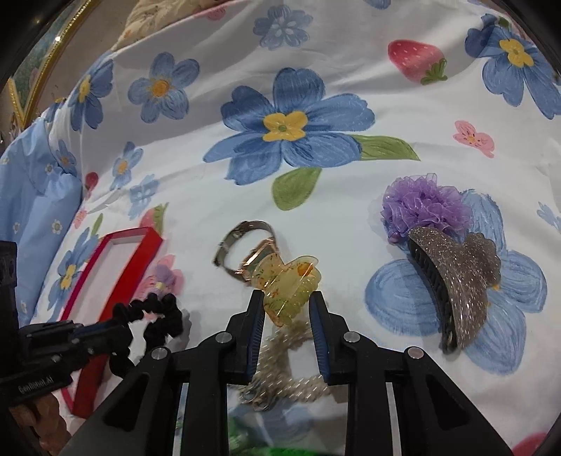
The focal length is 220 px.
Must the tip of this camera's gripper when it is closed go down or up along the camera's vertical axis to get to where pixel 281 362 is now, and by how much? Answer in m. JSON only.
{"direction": "down", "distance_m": 0.043}

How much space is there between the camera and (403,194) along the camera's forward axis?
16.0 cm

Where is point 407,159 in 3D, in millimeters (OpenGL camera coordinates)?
(146, 97, -214)

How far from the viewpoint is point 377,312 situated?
129 millimetres

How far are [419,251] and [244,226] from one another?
0.525 ft

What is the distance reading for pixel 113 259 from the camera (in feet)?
0.971

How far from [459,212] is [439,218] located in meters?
0.020

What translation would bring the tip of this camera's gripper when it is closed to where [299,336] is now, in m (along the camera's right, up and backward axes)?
(0.008, -0.027, -0.005)

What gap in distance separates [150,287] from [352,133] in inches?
13.19

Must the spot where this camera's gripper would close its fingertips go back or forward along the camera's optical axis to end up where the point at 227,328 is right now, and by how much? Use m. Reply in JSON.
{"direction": "back", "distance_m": 0.042}

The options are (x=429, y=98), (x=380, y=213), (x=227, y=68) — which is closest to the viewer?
(x=380, y=213)

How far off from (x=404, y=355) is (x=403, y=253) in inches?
4.14

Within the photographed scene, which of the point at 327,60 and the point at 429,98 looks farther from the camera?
the point at 327,60

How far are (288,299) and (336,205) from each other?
11.8 centimetres

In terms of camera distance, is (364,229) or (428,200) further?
(364,229)

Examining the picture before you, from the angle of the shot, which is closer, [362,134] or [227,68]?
[362,134]

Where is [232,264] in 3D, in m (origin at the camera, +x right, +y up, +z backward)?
(-0.048, -0.022, -0.193)

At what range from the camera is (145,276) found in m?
0.229

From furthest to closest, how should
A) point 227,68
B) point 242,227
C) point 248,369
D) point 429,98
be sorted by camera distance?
point 227,68 → point 429,98 → point 242,227 → point 248,369

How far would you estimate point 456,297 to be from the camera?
0.095 meters

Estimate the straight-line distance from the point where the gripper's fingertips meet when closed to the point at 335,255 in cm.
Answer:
6.2

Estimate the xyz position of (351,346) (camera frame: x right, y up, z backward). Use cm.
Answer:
(2.6, -4.1, -7.4)

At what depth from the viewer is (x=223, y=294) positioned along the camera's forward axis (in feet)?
0.582

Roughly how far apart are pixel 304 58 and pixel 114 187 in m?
0.526

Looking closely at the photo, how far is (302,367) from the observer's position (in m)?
0.121

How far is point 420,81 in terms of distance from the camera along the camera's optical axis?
240mm

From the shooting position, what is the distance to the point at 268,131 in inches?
12.92
